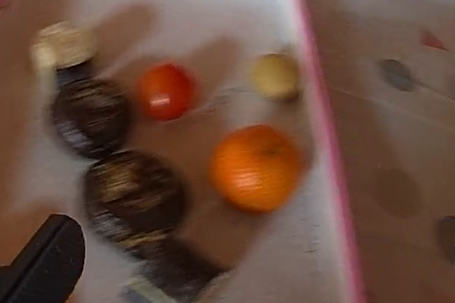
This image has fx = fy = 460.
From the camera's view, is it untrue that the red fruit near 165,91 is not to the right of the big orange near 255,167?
no

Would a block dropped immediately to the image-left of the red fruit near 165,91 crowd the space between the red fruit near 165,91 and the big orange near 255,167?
no

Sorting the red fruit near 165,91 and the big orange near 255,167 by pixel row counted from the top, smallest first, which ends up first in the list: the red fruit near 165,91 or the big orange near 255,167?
the red fruit

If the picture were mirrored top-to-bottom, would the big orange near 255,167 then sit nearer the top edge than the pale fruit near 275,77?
yes

